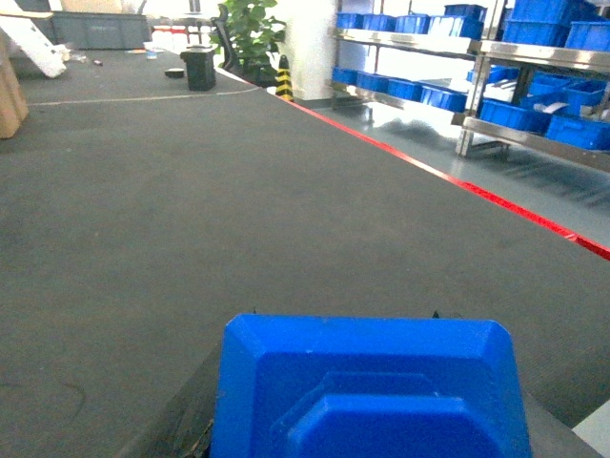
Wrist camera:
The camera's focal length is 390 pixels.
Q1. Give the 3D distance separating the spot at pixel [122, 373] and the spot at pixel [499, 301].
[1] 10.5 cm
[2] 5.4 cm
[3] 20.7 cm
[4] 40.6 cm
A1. 4

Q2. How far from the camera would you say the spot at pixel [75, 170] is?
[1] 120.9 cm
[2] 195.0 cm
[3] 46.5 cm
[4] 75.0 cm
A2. 4

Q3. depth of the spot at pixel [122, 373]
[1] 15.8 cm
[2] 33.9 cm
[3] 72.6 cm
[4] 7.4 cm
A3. 2

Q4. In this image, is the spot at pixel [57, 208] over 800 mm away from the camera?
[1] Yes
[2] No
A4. 2

